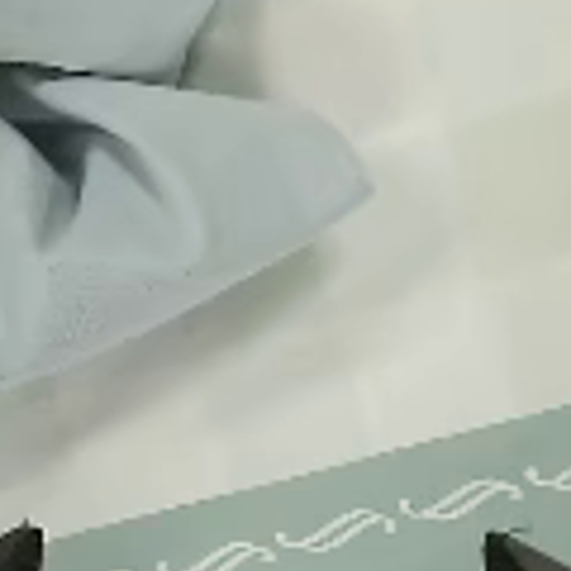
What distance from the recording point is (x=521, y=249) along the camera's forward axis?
28.8 cm

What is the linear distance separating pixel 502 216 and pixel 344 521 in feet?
0.292

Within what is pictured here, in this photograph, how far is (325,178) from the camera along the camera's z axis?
0.934 feet

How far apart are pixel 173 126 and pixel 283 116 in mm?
28

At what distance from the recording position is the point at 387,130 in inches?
11.25

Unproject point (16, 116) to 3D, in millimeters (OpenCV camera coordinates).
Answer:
(-64, -40, 277)

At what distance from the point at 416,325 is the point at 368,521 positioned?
5.4 cm

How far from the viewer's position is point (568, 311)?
0.290m

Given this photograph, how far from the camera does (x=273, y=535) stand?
302 mm

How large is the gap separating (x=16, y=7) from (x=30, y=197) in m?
0.046

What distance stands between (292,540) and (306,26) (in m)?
0.132

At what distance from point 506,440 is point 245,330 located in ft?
0.241

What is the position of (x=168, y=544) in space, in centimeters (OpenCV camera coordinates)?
(-3.2, 7.0, 30.5)

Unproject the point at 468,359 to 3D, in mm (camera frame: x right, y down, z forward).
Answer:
(47, 19, 293)

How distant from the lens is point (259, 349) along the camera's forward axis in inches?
11.66

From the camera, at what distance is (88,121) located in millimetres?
269

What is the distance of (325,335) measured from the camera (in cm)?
29.4

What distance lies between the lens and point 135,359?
0.299 meters
